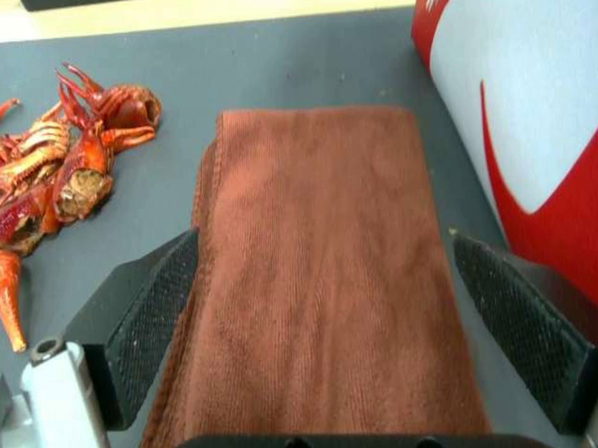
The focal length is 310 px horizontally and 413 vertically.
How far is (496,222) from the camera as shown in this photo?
16.6 centimetres

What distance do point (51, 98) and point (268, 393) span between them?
324 millimetres

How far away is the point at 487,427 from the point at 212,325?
0.368 ft

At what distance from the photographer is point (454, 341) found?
0.429 ft

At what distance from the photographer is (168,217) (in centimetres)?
18.8

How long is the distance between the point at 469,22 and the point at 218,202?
0.500ft

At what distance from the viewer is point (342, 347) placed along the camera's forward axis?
0.127 m

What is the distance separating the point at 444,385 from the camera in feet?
0.398

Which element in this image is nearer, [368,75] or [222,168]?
[222,168]

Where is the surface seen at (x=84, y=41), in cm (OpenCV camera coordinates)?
(-26.6, -17.0, 37.8)

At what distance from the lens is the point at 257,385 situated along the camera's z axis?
121mm

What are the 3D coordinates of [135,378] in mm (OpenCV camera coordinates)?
(-41, 29, 77)

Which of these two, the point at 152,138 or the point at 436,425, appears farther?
the point at 152,138

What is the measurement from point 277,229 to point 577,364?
0.377ft

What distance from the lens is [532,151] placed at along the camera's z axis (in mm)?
121

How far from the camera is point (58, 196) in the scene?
18.2cm

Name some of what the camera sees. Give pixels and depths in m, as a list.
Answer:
- dark grey rectangular mat (298,67): 0.287 m
- red-and-white paper takeout bag (532,111): 0.121 m
- rust-brown soft cloth towel (317,275): 0.142 m

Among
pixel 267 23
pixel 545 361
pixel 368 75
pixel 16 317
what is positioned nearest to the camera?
pixel 545 361
